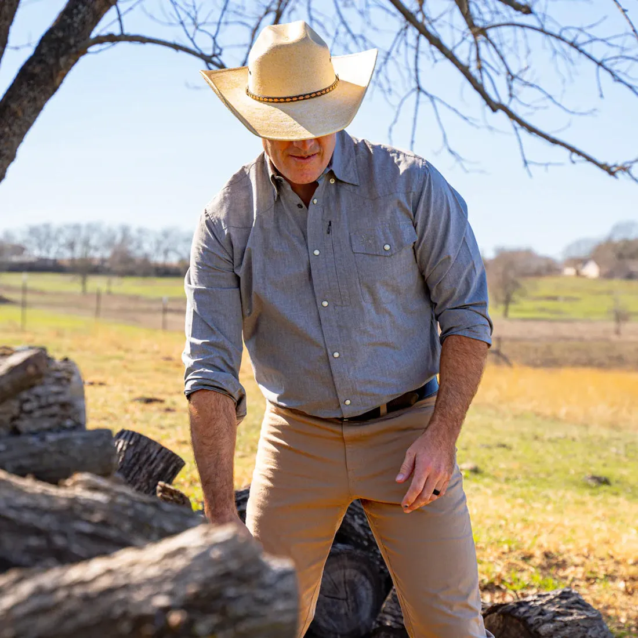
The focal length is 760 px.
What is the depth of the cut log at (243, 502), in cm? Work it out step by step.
Opposite edges: (248, 485), (242, 522)
Physical size: about 20.4 cm
Size in pixels = sqrt((248 - 242)^2 + (522 - 485)^2) = 37 px
Depth = focal length * physical size / size in pixels = 760 * 20.4 / 37 = 419.0 cm
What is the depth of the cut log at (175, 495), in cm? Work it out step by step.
Opposite edges: (155, 491), (191, 504)
Physical size: about 19.2 cm
Size in pixels = sqrt((191 - 155)^2 + (504 - 491)^2) = 38 px
Depth = focal length * physical size / size in pixels = 760 * 19.2 / 38 = 384.0 cm
